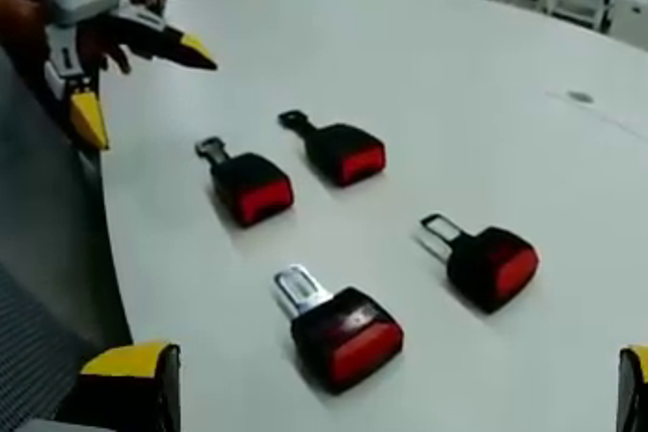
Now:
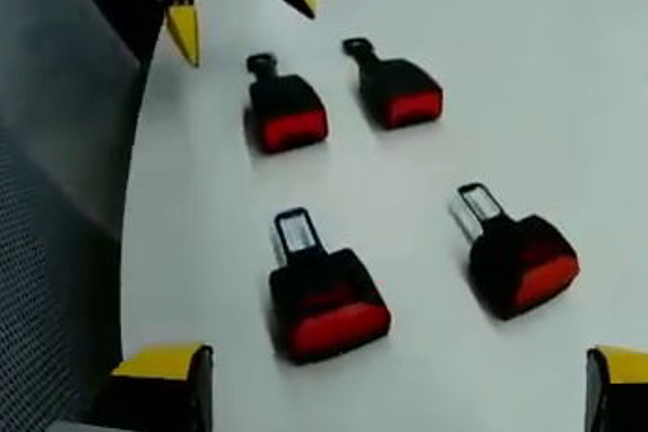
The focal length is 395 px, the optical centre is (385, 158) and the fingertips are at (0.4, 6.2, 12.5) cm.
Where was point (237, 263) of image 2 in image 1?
[247, 321]
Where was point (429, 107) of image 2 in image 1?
[374, 160]
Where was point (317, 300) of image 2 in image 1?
[339, 334]
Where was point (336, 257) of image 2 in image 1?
[341, 296]
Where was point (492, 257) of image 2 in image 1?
[467, 266]
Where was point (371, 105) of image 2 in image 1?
[322, 168]
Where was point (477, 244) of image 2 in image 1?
[450, 261]
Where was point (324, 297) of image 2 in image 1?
[344, 330]
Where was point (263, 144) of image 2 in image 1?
[239, 219]
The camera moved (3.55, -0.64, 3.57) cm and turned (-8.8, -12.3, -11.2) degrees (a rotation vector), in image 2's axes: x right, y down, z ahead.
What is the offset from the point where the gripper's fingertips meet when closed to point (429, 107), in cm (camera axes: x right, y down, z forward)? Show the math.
Same point in image 1: (374, 160)
Lens distortion: small
Without the rotation = (374, 160) rotated by (8.8, 12.3, 11.2) degrees = (466, 105)
Parallax in x = 466 - 429 = 37 px
Pixels from centre = 466 - 385 = 81 px
Depth = (focal length × move right - pixels from centre × move ahead) / parallax = (395 × 3.55 - 81 × 3.57) / 37 = (1402.25 - 289.17) / 37 = 1113.08 / 37 = 30.1 cm
Right of the camera = (x - centre x) × depth / focal length = (429 - 385) × 30.1 / 395 = 3.4 cm
Down from the camera = (y - centre y) × depth / focal length = (107 - 158) × 30.1 / 395 = -3.9 cm
Offset = (right, down, depth) - fingertips = (3.4, -3.9, 30.1) - (0.4, 6.2, 12.5) = (3.0, -10.1, 17.6) cm
Would closing now pinch that exact spot? no
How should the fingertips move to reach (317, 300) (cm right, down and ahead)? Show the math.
Same point in image 1: (339, 334)
Lens distortion: large, but it has little effect on this depth
Without the rotation = (339, 334) rotated by (8.8, 12.3, 11.2) degrees = (398, 261)
Parallax in x = 398 - 317 = 81 px
Pixels from centre = 398 - 385 = 13 px
Depth = (focal length × move right - pixels from centre × move ahead) / parallax = (395 × 3.55 - 13 × 3.57) / 81 = (1402.25 - 46.41) / 81 = 1355.84 / 81 = 16.7 cm
Right of the camera ≈ -3.0 cm
Down from the camera ≈ 6.4 cm
Offset = (right, down, depth) - fingertips = (-3.0, 6.4, 16.7) - (0.4, 6.2, 12.5) = (-3.4, 0.2, 4.2) cm
Would closing now pinch that exact spot? no
